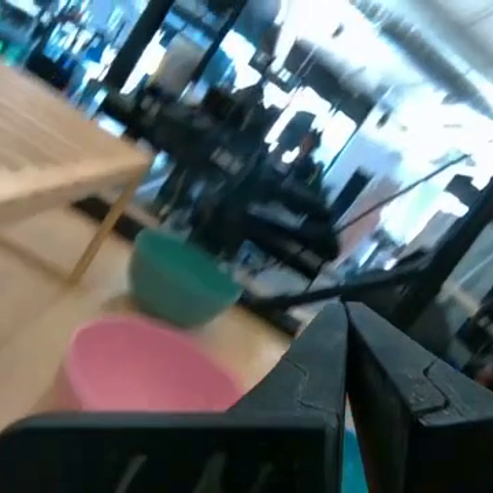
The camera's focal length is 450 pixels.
After a pan to centre the pink plastic bowl at (134, 369) that stops halfway, on which side of centre does the pink plastic bowl at (134, 369) remain, left or right? -> left
Pushing the pink plastic bowl at (134, 369) from its left side in the image, would it travel toward the middle or the edge of the photo? -> the middle
